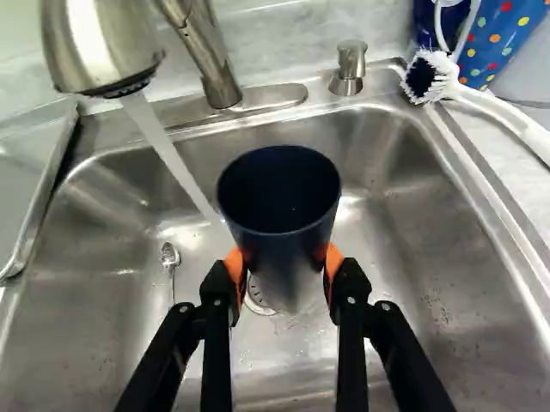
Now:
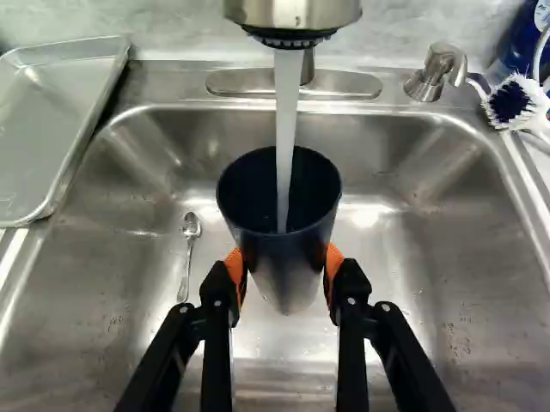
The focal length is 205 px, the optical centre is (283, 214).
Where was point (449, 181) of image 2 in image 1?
[393, 162]
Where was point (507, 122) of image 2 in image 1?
[423, 96]
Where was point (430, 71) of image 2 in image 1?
[344, 68]
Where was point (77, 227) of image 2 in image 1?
[50, 277]
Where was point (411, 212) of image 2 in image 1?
[372, 198]
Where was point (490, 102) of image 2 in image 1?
[406, 81]
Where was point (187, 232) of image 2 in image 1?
[166, 262]
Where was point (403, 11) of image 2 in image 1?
[311, 21]
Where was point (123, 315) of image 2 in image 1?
[112, 354]
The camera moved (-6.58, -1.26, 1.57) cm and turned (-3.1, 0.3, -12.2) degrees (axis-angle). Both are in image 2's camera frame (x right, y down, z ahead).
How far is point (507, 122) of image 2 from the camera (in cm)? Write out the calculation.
Same point in image 1: (423, 96)
Lens distortion: too large to triangulate
Estimated depth: about 25.3 cm
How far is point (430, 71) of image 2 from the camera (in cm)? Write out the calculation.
Same point in image 1: (344, 68)
Lens distortion: small
Without the rotation = (344, 68) rotated by (3.1, -0.3, 12.2) degrees = (377, 68)
Parallax in x = 377 - 430 = -53 px
Pixels from centre = 377 - 283 = 94 px
Depth = (focal length * move right - pixels from centre * move ahead) / parallax = (205 * (-6.58) - 94 * 1.57) / (-53) = (-1348.9 - 147.58) / (-53) = -1496.48 / (-53) = 28.2 cm
